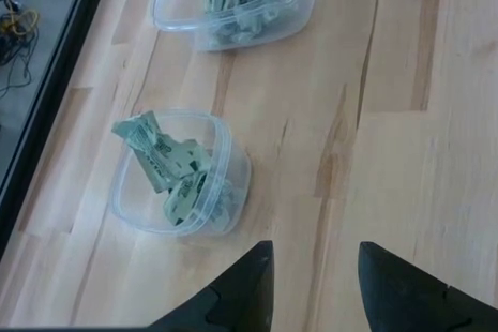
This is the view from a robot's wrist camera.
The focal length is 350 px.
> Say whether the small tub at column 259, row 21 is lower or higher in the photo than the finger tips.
higher
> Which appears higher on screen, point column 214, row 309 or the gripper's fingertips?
the gripper's fingertips
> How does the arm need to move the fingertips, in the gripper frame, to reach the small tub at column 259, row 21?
left: 33 mm, up: 93 mm, forward: 223 mm
